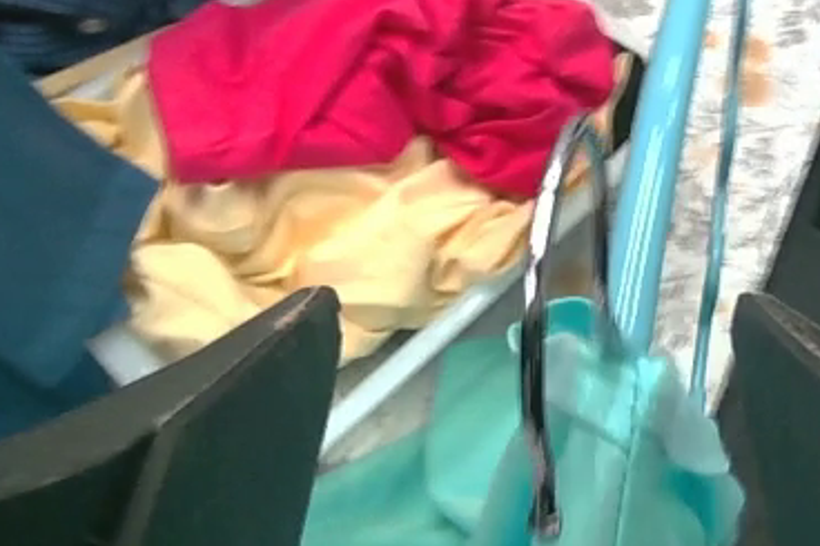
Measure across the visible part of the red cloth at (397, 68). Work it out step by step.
Real size ≈ 25.7 cm
Opposite edges: (150, 57), (611, 78)
Size in the image = √((611 − 150)² + (78 − 57)²) = 461 px
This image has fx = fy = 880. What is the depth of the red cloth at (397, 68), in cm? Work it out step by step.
Depth = focal length × real size ÷ size in the image = 880 × 25.7 ÷ 461 = 49.1 cm
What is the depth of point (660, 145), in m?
0.19
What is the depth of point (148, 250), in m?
0.43
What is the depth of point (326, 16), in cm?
47.2
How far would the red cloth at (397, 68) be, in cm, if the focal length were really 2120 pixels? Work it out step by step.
Depth = focal length × real size ÷ size in the image = 2120 × 25.7 ÷ 461 = 118.2 cm
